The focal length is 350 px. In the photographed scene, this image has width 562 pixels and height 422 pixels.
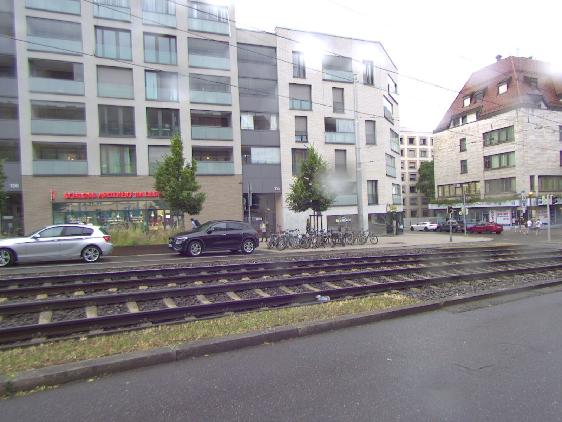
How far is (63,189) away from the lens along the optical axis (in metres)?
25.0

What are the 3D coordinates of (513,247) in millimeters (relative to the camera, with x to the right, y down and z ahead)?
(12776, 1899, 19247)

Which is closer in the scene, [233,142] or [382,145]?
[233,142]

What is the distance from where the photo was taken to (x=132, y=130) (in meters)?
26.7

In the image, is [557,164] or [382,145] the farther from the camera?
[557,164]

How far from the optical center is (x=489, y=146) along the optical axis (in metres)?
47.5

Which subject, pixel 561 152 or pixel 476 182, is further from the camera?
pixel 476 182

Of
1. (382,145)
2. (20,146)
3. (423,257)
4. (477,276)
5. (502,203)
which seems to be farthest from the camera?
(502,203)

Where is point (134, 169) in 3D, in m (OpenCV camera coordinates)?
(-11.49, -3.11, 26.86)

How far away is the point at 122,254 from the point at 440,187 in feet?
168

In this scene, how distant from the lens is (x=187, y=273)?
9.63 metres

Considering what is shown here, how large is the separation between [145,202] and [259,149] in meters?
10.5

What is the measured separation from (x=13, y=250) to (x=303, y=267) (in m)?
10.2

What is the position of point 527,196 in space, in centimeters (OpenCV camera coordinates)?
(2939, -165, 4183)

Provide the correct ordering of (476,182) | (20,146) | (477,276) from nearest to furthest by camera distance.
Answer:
(477,276) → (20,146) → (476,182)

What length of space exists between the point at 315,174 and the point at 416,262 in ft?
38.5

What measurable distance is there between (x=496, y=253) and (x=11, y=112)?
108 ft

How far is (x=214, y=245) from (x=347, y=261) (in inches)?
282

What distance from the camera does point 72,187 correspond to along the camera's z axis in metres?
25.2

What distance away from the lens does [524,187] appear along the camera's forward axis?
144 feet

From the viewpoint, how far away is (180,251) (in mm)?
16343

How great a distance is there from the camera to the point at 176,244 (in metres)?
15.3

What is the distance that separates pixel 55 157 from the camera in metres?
24.8
